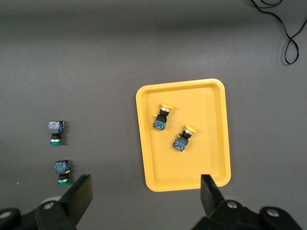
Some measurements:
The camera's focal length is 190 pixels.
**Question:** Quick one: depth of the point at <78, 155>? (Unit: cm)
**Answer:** ~62.0 cm.

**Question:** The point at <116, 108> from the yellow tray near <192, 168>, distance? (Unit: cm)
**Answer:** ~31.4 cm.

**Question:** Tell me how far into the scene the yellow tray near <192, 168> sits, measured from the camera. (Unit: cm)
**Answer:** ~60.1 cm.

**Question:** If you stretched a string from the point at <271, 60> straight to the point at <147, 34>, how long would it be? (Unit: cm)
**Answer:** ~38.7 cm.

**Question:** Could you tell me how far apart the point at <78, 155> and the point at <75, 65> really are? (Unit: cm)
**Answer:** ~30.0 cm.

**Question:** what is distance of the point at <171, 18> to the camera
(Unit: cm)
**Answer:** ~56.4 cm.

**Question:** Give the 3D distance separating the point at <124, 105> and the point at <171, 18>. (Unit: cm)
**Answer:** ~30.4 cm.

